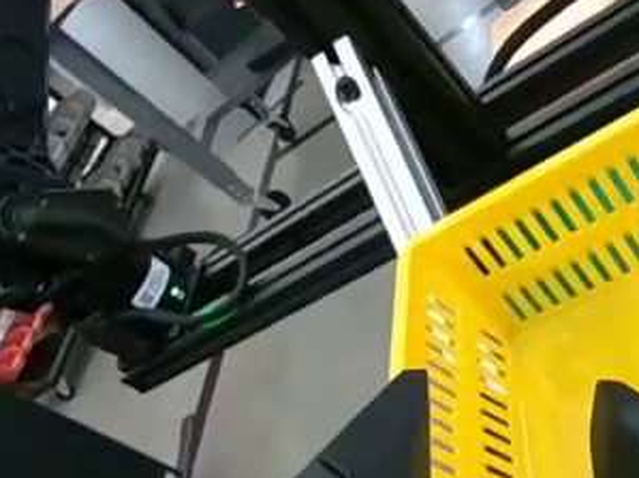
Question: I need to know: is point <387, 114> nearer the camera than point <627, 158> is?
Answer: nope

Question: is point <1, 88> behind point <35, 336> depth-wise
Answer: nope

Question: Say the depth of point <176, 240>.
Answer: 435 mm from the camera.

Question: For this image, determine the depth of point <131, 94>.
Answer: 2332 mm, roughly.

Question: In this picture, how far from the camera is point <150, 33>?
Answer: Estimated at 2618 mm.

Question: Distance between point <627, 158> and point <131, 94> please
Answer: Straight line: 2272 mm.

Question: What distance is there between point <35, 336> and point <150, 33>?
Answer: I get 1170 mm.

